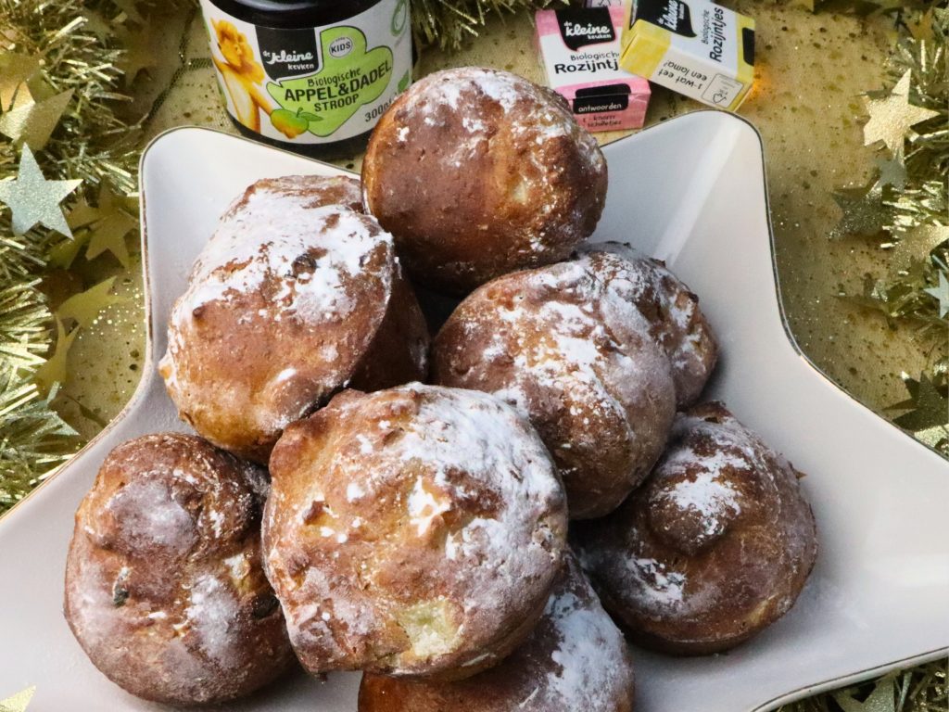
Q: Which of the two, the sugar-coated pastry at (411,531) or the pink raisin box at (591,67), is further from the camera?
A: The pink raisin box.
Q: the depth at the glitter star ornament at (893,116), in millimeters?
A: 464 millimeters.
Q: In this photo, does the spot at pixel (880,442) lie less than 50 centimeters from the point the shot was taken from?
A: Yes.
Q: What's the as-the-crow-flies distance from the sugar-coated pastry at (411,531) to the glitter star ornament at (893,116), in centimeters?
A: 24.8 centimeters.
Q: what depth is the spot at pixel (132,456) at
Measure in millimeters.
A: 350 millimeters.
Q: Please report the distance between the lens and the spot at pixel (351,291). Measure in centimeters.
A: 34.3 centimeters.
